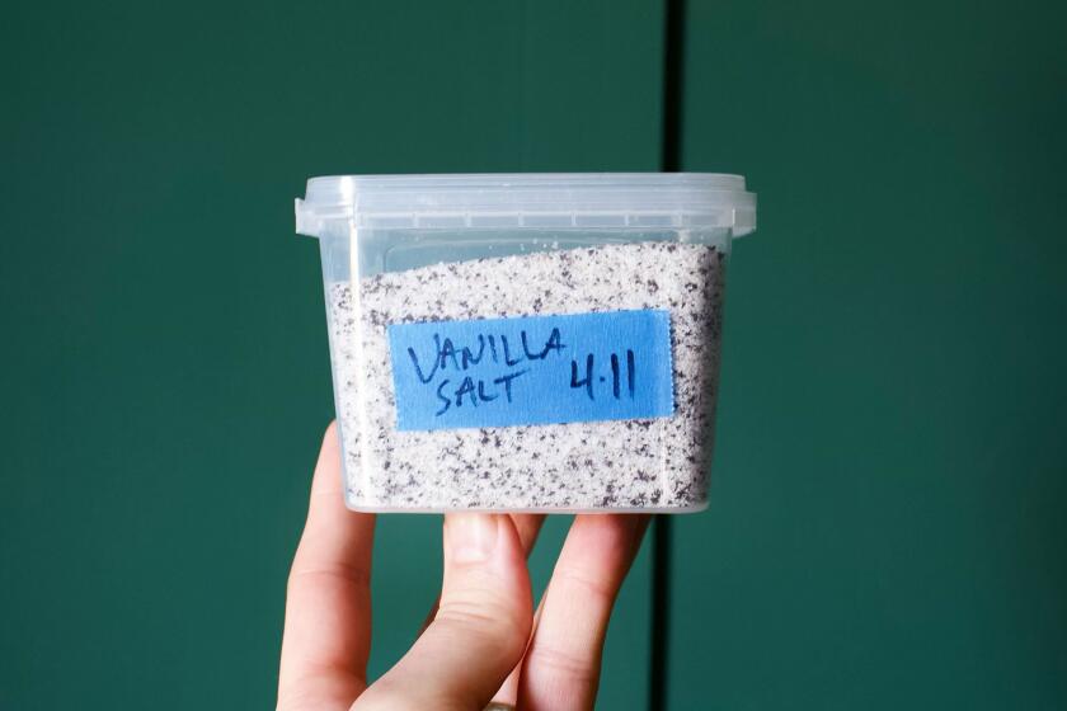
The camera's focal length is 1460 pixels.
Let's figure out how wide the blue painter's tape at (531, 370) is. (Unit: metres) 0.025 metres
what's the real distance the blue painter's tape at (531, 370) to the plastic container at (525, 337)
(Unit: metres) 0.008 metres
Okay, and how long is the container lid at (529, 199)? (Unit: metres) 0.109 metres
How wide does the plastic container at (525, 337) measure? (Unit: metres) 0.091 metres
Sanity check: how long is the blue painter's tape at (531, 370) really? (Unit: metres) 0.065 metres
